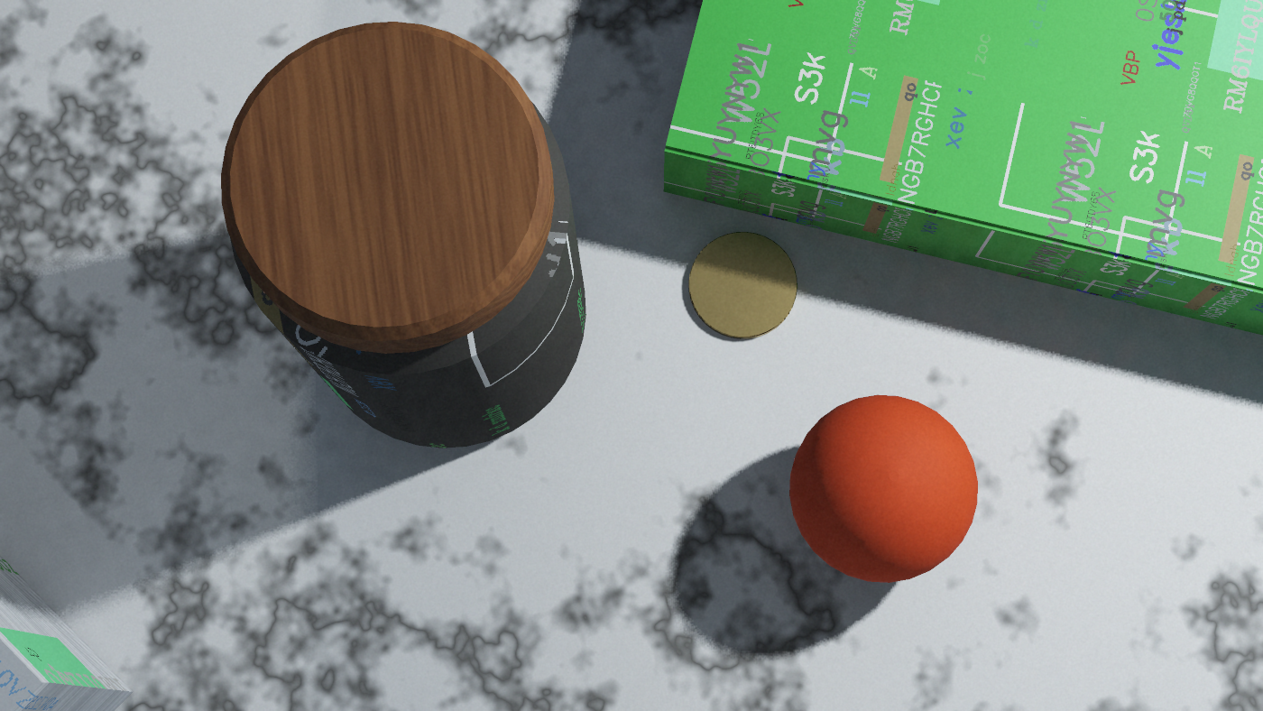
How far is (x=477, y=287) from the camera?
13.58 inches

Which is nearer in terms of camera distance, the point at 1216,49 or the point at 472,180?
the point at 472,180

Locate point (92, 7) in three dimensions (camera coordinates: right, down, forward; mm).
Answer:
(-126, -82, 478)

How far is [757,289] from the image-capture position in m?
0.46

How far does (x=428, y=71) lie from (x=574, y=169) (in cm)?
11.9

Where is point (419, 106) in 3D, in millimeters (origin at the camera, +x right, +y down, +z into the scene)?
(-37, -43, 351)

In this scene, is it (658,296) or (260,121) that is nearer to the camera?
(260,121)

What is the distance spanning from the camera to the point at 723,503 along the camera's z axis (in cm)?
45.4

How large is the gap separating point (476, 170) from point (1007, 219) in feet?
0.44

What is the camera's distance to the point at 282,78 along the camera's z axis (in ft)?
1.16

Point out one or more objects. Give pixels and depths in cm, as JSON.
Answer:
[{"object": "coin", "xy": [742, 285], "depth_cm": 46.1}, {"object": "jar", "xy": [409, 231], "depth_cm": 34.7}]

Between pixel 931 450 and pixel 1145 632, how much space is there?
0.07m

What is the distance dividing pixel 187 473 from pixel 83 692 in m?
0.06

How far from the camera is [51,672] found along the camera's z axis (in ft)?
1.29

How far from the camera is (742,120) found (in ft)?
1.43

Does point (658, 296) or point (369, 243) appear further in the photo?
point (658, 296)

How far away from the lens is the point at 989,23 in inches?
17.31

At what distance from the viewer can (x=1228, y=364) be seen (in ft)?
1.50
